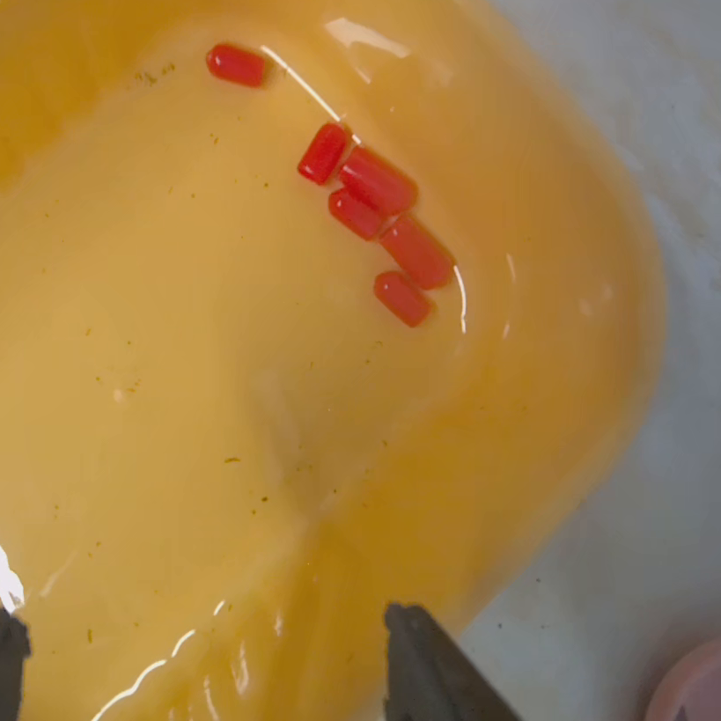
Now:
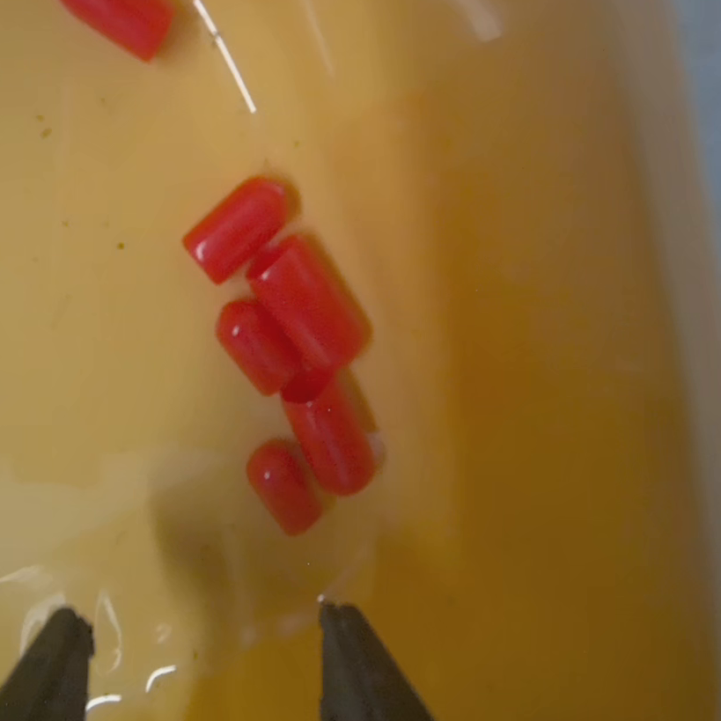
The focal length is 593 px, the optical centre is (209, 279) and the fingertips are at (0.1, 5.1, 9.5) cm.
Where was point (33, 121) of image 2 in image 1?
[208, 137]
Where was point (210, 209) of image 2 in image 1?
[307, 148]
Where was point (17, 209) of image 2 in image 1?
[206, 174]
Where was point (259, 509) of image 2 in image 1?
[389, 315]
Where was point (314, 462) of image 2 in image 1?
[413, 273]
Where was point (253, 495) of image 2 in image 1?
[382, 306]
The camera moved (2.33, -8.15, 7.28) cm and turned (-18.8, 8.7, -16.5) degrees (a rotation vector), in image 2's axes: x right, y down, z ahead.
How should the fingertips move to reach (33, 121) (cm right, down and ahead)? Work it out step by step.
Match in image 1: (208, 137)
Lens distortion: small
Corrected for the turn = (208, 137) rotated by (18.8, -8.7, 16.5) degrees = (189, -102)
Parallax in y = -102 - 121 = -223 px
Pixels from centre = -102 - 279 = -381 px
Depth = (focal length * move down - pixels from centre * move ahead) / parallax = (593 * (-8.15) - (-381) * 7.28) / (-223) = (-4832.95 - (-2773.68)) / (-223) = -2059.27 / (-223) = 9.2 cm
Right of the camera ≈ -2.7 cm
Down from the camera ≈ -2.3 cm
From the fingertips = (right, down, depth) - fingertips = (-2.7, -2.3, 9.2) - (0.1, 5.1, 9.5) = (-2.8, -7.4, -0.3) cm
Between the fingers? no
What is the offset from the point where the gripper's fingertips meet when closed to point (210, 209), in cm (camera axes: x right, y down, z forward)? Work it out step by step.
Match in image 1: (307, 148)
Lens distortion: small
Corrected for the turn = (307, 148) rotated by (18.8, -8.7, 16.5) degrees = (290, -47)
Parallax in y = -47 - 209 = -256 px
Pixels from centre = -47 - 279 = -326 px
Depth = (focal length * move down - pixels from centre * move ahead) / parallax = (593 * (-8.15) - (-326) * 7.28) / (-256) = (-4832.95 - (-2373.28)) / (-256) = -2459.67 / (-256) = 9.6 cm
Right of the camera = (x - centre x) * depth / focal length = (210 - 209) * 9.6 / 593 = 0.0 cm
Down from the camera = (y - centre y) * depth / focal length = (209 - 279) * 9.6 / 593 = -1.1 cm
From the fingertips = (right, down, depth) - fingertips = (0.0, -1.1, 9.6) - (0.1, 5.1, 9.5) = (-0.1, -6.2, 0.1) cm
Between the fingers? no
